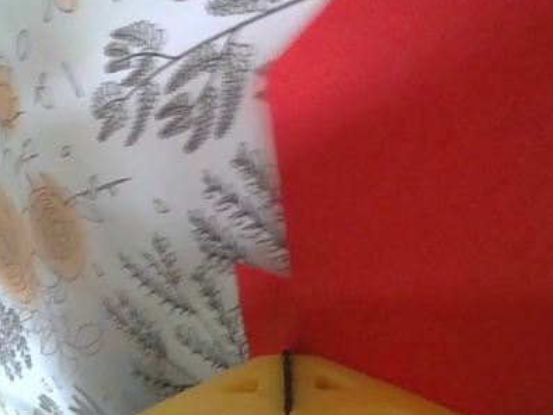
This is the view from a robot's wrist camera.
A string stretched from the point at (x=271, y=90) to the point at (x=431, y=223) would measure 0.030 m.
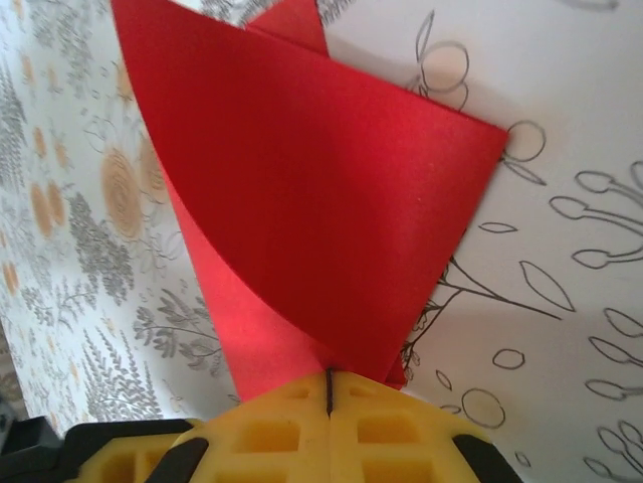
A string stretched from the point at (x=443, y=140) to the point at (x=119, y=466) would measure 0.136 m.
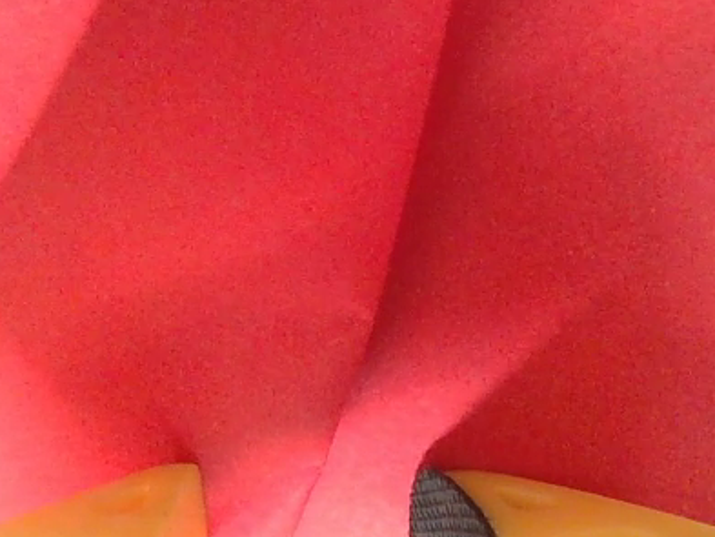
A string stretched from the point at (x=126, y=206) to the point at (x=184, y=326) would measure 0.016 m.
